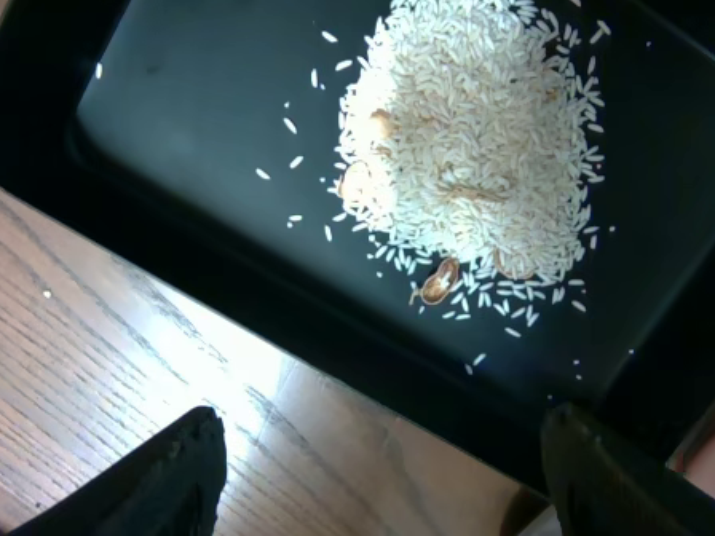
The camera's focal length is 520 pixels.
* **jaw tips to the black tray seen at (185, 106) forward along the tool axis:** 133 mm
* **the black tray seen at (185, 106) vertical offset from gripper line, gripper frame:** up 34 mm
* **the black tray seen at (185, 106) lateral side vs the fingertips:** left
